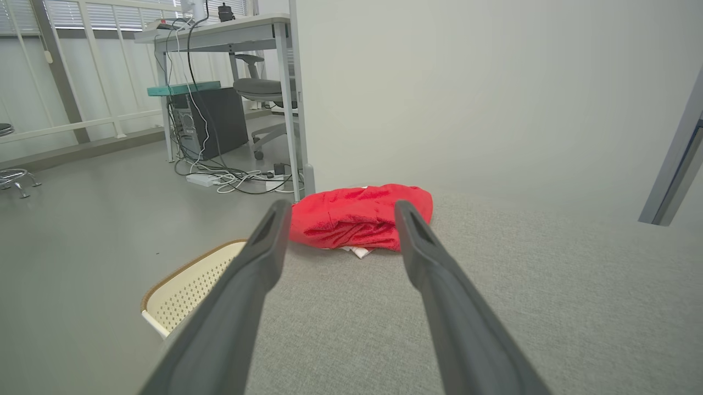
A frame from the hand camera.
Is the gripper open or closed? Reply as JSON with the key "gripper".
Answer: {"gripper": "open"}
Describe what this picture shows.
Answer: A gripper's two grey fingers point toward a heap of red cloth on a grey carpet beside a white wall, with a cream perforated basket to the left and a desk, computer tower, office chair and tangled cables behind.
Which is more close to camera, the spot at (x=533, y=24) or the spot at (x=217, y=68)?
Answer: spot at (x=533, y=24)
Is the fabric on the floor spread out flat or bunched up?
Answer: Bunched up
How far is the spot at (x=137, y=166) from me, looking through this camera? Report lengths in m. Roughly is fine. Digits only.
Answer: 1.9
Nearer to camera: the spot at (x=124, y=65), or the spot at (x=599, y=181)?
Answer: spot at (x=599, y=181)
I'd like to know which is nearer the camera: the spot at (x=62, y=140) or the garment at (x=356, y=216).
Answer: garment at (x=356, y=216)
